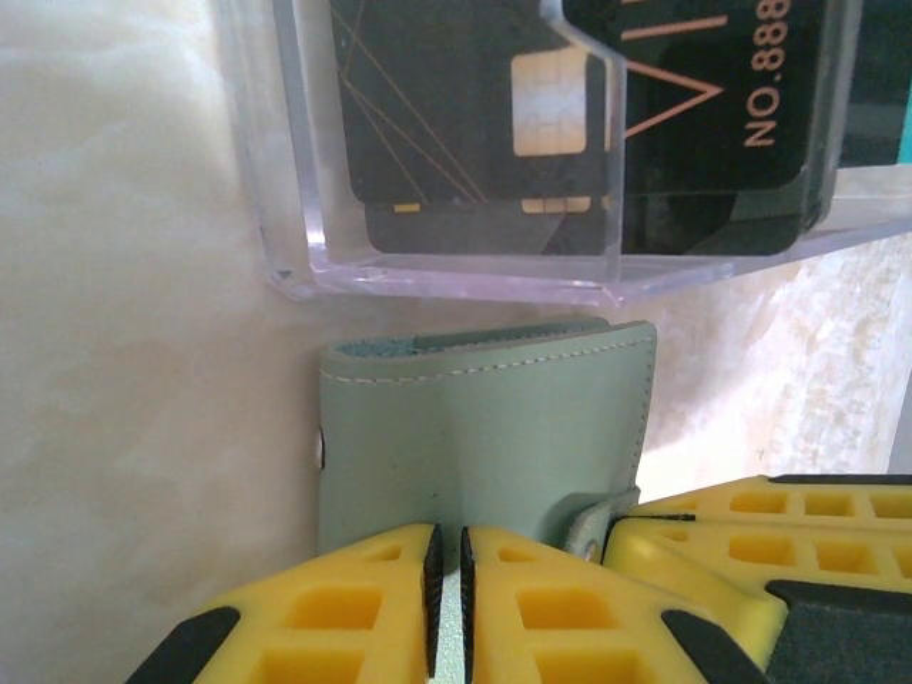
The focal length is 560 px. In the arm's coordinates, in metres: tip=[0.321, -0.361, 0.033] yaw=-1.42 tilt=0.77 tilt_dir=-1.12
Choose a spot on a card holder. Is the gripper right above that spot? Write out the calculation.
Card holder: pixel (485, 428)
Where the gripper would land: (446, 548)
Gap right in the image ≈ 0.007 m
Gap up in the image ≈ 0.020 m
Image right, in the arm's axes = (cos(yaw), sin(yaw)) = (cos(-1.42), sin(-1.42)) = (0.150, -0.989)
Image up, in the arm's axes = (-sin(yaw), cos(yaw)) = (0.989, 0.150)
Move = gap right × image right + gap up × image up = 0.007 × (0.150, -0.989) + 0.020 × (0.989, 0.150) = (0.021, -0.004) m
New position = tip + move = (0.321, -0.361) + (0.021, -0.004) = (0.342, -0.365) m
Distance to move = √(0.021² + (-0.004)²) = 0.021 m
Lined up (within 0.02 m)? 0.021 ≥ 0.02, so no
